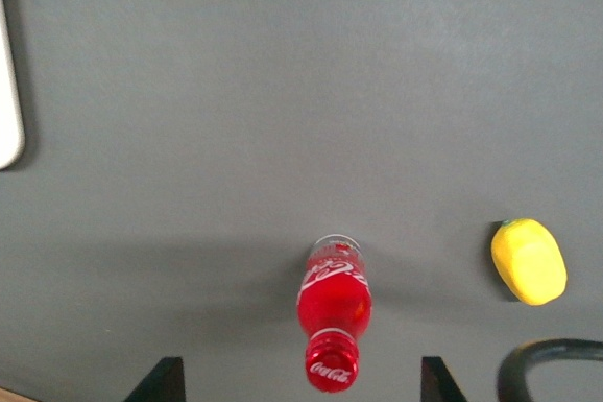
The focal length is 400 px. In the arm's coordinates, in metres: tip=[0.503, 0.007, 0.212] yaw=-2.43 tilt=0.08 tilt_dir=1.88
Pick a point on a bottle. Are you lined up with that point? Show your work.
Bottle: pixel (335, 298)
Going straight down, the gripper lands at: (312, 282)
Gap right in the image: about 0.014 m
Gap up in the image: about -0.003 m
Image right, in the arm's axes = (cos(yaw), sin(yaw)) = (cos(-2.43), sin(-2.43)) = (-0.757, -0.653)
Image up, in the arm's axes = (-sin(yaw), cos(yaw)) = (0.653, -0.757)
Move = gap right * image right + gap up * image up = 0.014 * (-0.757, -0.653) + (-0.003) * (0.653, -0.757) = (-0.013, -0.007) m
Target = tip + move = (0.503, 0.007) + (-0.013, -0.007) = (0.490, 0.000) m
Distance to move = sqrt((-0.013)^2 + (-0.007)^2) = 0.015 m
Lined up (within 0.02 m)? 0.015 < 0.02, so yes
